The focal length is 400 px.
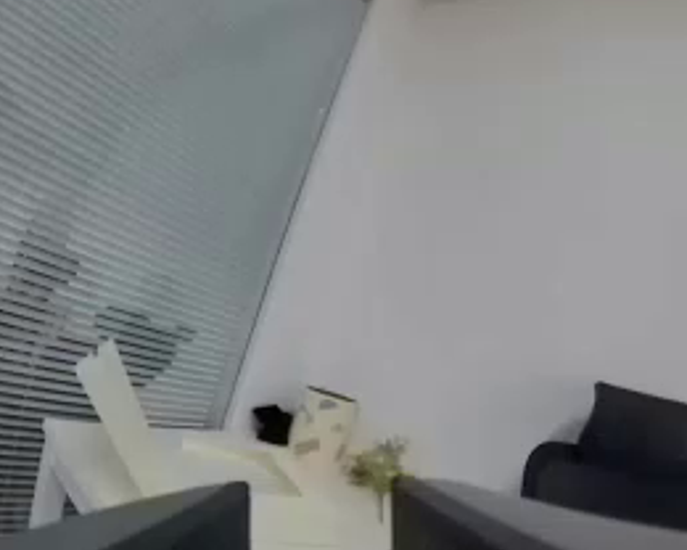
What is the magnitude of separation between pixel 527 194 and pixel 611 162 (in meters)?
0.258

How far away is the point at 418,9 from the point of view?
1588 mm

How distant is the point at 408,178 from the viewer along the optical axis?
4.366ft

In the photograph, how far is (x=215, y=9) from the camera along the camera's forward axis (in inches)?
32.90

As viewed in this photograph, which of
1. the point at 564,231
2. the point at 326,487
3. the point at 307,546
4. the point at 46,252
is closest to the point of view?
the point at 307,546

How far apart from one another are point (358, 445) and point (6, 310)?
948mm

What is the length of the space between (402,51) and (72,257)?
1442mm

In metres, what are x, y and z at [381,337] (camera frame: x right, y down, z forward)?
(0.116, 0.187, 1.184)

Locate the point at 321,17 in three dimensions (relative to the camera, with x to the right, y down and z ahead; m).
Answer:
(-0.061, -0.815, 1.136)

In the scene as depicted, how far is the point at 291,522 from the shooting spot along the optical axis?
0.605 meters

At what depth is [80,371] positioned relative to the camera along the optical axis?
42.2 cm

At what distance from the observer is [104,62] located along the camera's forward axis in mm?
662

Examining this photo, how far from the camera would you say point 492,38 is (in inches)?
53.33

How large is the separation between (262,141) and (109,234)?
48.5 centimetres

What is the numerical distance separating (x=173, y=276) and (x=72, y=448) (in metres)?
0.437

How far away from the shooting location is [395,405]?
1089 mm

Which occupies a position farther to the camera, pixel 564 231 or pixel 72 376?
pixel 564 231

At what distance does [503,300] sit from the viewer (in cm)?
103.9

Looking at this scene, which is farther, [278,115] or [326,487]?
[278,115]

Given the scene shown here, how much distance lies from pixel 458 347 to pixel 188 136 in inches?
34.25

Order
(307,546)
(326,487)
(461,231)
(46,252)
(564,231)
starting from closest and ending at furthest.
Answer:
(307,546)
(46,252)
(326,487)
(564,231)
(461,231)

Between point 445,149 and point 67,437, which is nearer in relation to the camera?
point 67,437

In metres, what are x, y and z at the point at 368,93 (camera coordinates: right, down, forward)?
(0.095, -0.648, 1.359)
